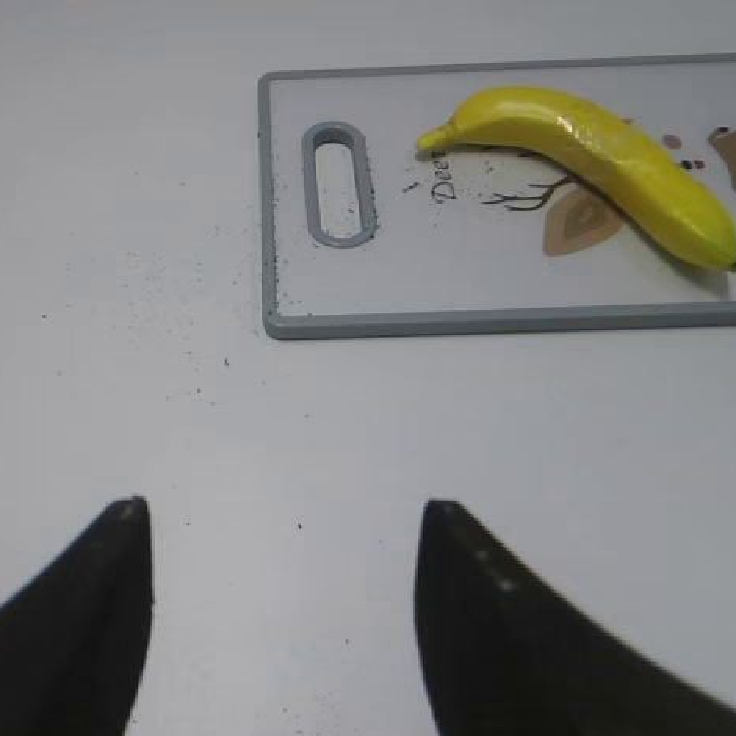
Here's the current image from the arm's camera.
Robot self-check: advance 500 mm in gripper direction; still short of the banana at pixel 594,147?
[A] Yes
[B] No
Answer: B
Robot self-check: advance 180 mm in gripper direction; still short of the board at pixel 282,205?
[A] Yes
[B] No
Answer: A
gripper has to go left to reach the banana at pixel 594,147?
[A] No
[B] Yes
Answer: A
